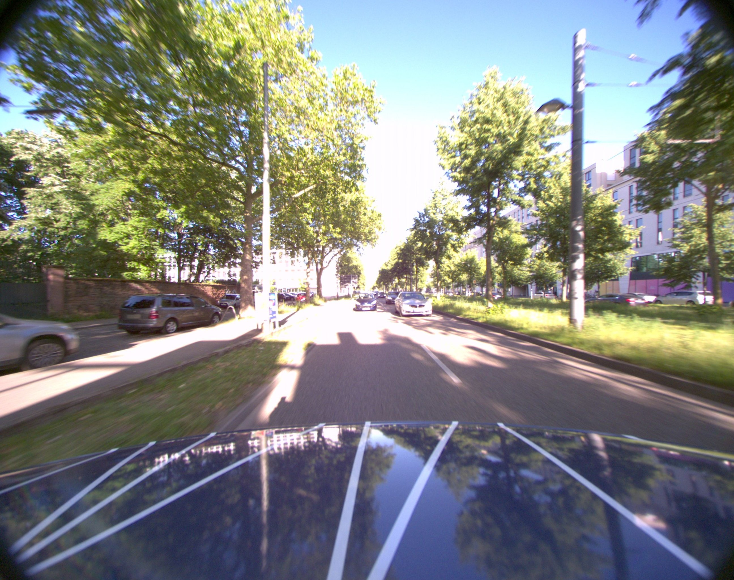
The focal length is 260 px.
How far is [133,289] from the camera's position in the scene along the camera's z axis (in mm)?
18650

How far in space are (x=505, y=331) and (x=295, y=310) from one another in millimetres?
14251

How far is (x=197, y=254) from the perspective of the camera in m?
29.7

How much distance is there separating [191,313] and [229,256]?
725 inches

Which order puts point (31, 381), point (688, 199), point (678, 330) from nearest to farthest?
point (31, 381)
point (678, 330)
point (688, 199)

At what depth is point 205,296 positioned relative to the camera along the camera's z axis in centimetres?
2682

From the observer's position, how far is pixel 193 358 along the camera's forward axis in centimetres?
566

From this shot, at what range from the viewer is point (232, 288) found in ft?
110

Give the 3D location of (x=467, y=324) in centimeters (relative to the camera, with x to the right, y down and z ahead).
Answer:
(451, 147, 1179)

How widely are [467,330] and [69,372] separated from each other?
1113cm

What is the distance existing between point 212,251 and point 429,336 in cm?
2828

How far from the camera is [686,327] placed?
9.79 metres

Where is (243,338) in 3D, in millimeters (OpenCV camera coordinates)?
(-3864, 1419, 7985)

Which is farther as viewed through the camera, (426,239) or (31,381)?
(426,239)

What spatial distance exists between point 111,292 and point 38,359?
1627cm

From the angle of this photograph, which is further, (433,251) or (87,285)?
(433,251)

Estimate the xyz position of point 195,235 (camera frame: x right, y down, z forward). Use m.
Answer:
(-16.61, -5.55, 24.79)

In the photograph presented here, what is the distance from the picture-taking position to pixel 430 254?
81.9 feet

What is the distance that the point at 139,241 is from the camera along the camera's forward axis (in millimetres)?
20811

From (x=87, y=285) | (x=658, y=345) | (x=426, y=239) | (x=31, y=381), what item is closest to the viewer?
(x=31, y=381)

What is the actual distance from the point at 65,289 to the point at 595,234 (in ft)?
123

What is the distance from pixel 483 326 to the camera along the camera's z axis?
10.2 m

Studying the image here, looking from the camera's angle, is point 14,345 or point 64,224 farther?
point 64,224
